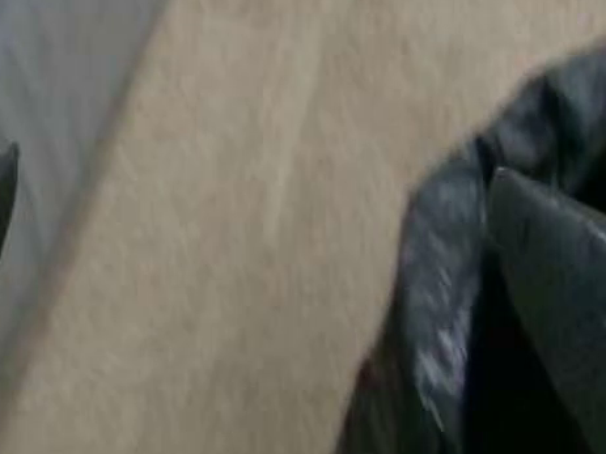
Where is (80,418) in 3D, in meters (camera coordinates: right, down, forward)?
(-0.166, 0.107, 0.460)

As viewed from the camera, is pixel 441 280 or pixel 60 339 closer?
pixel 441 280

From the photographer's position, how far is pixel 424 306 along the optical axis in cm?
19.3

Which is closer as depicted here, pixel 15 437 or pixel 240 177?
pixel 15 437

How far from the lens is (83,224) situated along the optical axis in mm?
534

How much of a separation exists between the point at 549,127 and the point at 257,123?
36.7 centimetres

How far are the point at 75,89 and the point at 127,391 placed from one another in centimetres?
18.9

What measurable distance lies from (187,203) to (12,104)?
167mm

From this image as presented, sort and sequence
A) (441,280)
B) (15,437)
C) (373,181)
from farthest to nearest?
(373,181) → (15,437) → (441,280)

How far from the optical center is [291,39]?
0.621 metres

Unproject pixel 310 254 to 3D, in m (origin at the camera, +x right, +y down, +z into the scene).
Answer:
(0.004, 0.016, 0.517)

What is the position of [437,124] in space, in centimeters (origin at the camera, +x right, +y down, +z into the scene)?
(11.3, -6.7, 57.3)

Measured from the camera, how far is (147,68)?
609mm

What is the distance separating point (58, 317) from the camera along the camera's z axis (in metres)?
0.495

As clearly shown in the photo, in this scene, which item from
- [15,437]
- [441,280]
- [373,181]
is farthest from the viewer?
[373,181]

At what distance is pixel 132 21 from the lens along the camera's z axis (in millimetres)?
579

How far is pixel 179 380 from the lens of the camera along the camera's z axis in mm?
472

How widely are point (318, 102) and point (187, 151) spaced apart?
0.123 meters

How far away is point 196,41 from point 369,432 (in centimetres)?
47.6

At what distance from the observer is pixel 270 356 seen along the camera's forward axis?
1.576ft

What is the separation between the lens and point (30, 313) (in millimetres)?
497

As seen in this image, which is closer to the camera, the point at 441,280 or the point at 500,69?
the point at 441,280

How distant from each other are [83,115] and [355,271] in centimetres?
24.6
